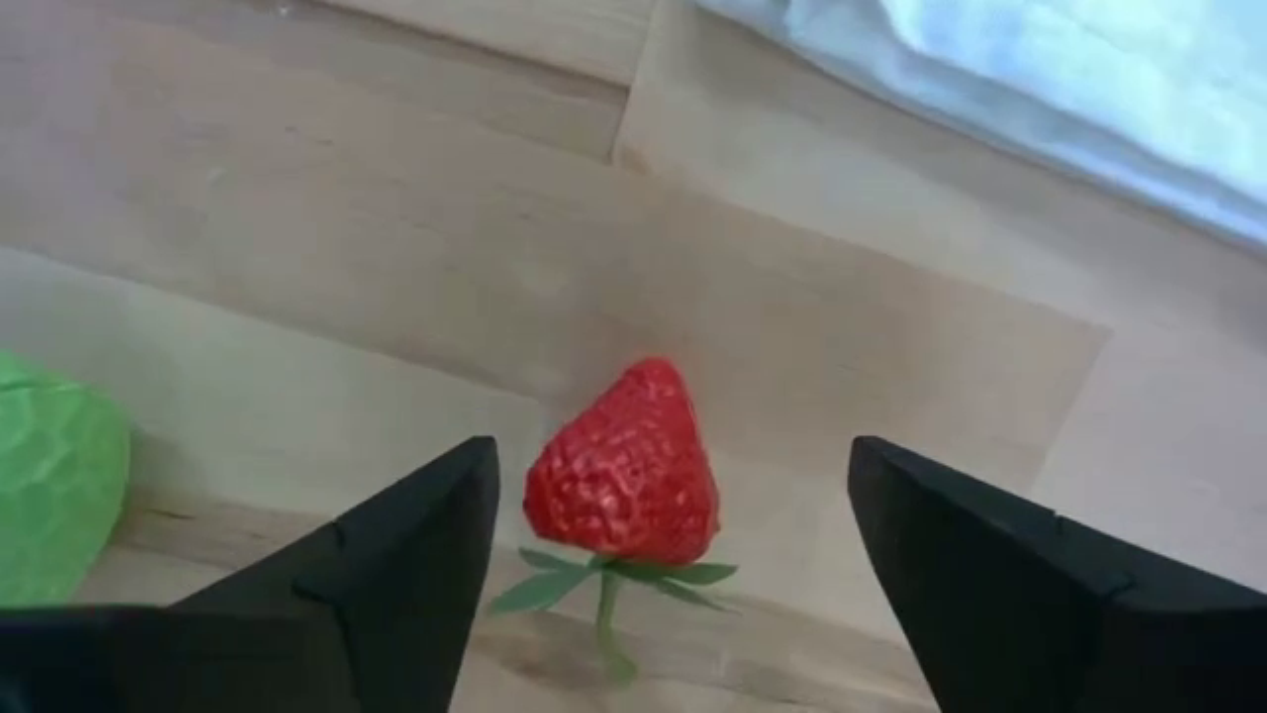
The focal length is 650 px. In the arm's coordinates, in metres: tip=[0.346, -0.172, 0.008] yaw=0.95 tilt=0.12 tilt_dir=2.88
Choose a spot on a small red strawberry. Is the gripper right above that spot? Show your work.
Small red strawberry: at (622, 466)
Spot straight below the gripper: (692, 465)
Offset right in the picture: about -0.011 m
Offset up in the picture: about 0.005 m
Picture right, in the arm's axes = (cos(yaw), sin(yaw)) = (cos(0.95), sin(0.95)) = (0.582, 0.813)
Picture up, in the arm's axes = (-sin(yaw), cos(yaw)) = (-0.813, 0.582)
Move = offset right * picture right + offset up * picture up = -0.011 * (0.582, 0.813) + 0.005 * (-0.813, 0.582) = (-0.010, -0.006) m
New position = tip + move = (0.346, -0.172) + (-0.010, -0.006) = (0.336, -0.178) m
Length of the move = sqrt((-0.010)^2 + (-0.006)^2) = 0.012 m
Lined up (within 0.02 m)? 0.012 < 0.02, so yes
